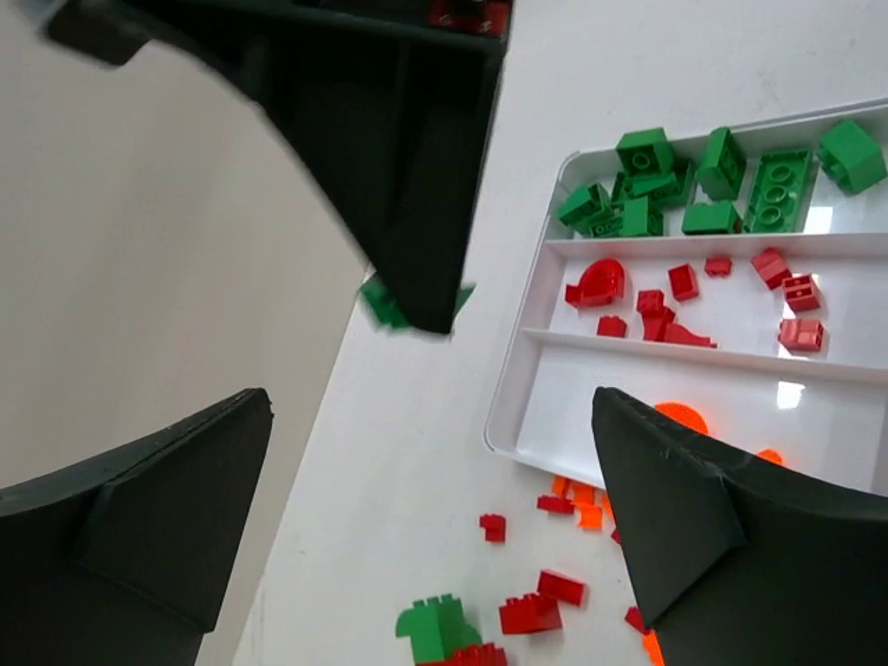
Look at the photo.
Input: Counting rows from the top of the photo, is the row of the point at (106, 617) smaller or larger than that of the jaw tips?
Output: larger
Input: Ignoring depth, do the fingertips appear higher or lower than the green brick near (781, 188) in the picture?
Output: lower
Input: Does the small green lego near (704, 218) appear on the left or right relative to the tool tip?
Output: right
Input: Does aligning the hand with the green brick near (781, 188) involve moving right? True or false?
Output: true
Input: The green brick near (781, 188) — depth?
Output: 368 mm
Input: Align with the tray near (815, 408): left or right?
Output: right
